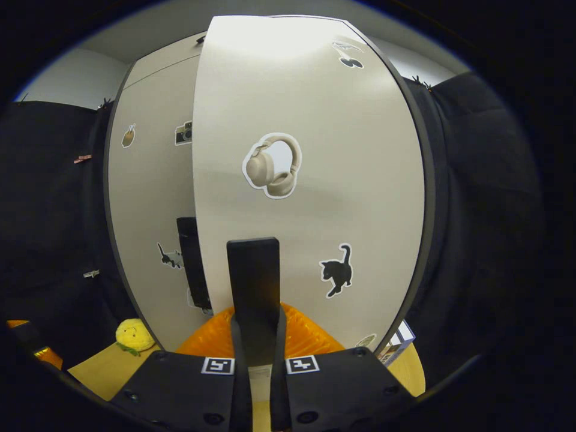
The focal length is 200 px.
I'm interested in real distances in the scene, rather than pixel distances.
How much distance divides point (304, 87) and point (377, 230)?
0.423ft

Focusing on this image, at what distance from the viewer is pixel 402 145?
0.409 ft

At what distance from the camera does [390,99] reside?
0.381ft

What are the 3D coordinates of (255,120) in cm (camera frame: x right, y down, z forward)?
(-1.8, -6.9, 10.6)

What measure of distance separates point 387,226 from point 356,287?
0.060 m

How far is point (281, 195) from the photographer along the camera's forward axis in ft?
0.383

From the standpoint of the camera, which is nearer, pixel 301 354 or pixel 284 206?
pixel 301 354

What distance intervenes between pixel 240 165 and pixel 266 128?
0.106 feet

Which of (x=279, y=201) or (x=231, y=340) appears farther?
(x=279, y=201)

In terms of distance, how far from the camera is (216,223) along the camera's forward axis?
10.8 cm

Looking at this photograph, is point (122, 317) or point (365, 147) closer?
point (365, 147)

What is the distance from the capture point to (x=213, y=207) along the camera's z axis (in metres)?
0.107

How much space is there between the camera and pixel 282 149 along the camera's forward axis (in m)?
0.113

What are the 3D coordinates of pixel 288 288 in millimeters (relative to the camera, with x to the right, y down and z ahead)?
(2, 58, 127)

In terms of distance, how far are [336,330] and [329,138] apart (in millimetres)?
182

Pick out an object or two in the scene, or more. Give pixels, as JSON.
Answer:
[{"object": "small yellow plush toy", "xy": [135, 336]}]

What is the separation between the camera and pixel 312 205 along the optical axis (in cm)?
12.2

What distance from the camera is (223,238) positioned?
109 millimetres
